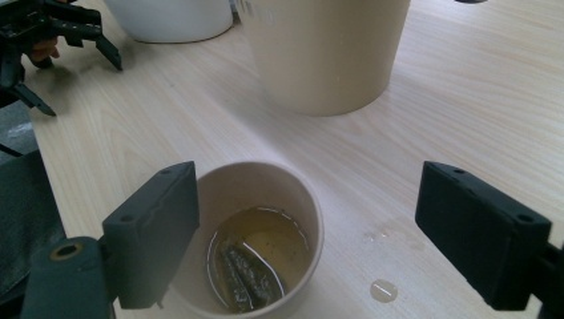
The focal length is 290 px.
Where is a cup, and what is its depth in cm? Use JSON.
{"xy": [323, 43], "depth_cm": 21.0}
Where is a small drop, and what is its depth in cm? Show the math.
Location: (382, 289)
Opposite edges: (378, 301), (388, 282)
Size in the image = √((388 − 378)² + (301 − 282)²) = 21 px
Actual size ≈ 1.3 cm
Distance = focal length × actual size / size in the image = 290 × 1.3 / 21 = 18.0 cm
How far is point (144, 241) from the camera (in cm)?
6.4
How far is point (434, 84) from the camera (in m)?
0.279
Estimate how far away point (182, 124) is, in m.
0.294
